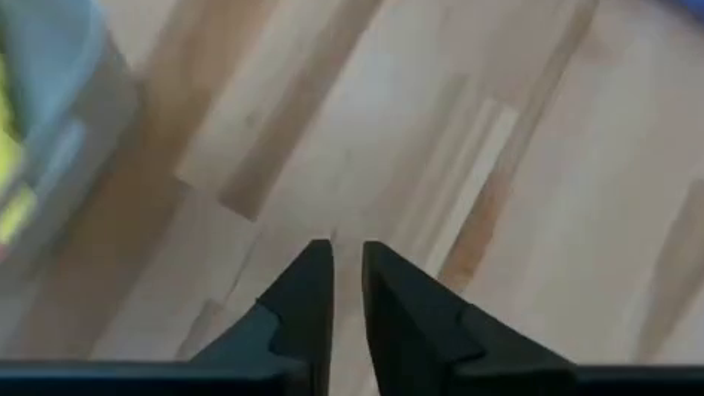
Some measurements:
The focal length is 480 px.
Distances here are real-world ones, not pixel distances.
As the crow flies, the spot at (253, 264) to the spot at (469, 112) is 0.129 meters.
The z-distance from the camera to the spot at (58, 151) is 0.163 meters.
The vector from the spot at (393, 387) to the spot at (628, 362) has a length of 0.212 meters.
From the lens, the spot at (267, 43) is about 0.230 meters away.
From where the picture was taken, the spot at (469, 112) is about 0.244 meters away.
